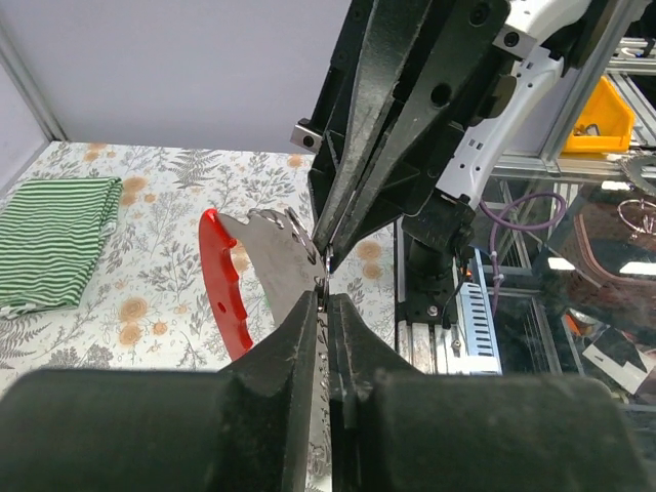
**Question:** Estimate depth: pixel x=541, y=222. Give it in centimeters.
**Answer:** About 67.1 centimeters

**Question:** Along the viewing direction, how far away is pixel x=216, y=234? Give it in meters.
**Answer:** About 0.171 meters

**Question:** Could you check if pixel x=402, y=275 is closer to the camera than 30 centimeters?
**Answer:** No

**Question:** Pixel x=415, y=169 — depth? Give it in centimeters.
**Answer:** About 18.9 centimeters

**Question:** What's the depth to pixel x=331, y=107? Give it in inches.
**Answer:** About 8.1 inches

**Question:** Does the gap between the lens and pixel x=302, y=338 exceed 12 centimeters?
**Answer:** No

